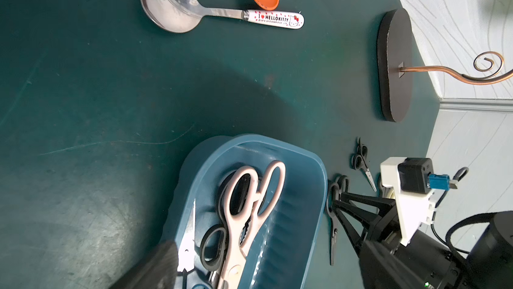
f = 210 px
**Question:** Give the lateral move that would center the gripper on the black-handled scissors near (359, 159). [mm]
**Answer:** right: 175 millimeters

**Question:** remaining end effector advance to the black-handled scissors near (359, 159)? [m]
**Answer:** approx. 0.28 meters

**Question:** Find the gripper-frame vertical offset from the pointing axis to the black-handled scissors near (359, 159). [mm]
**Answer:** down: 128 millimeters

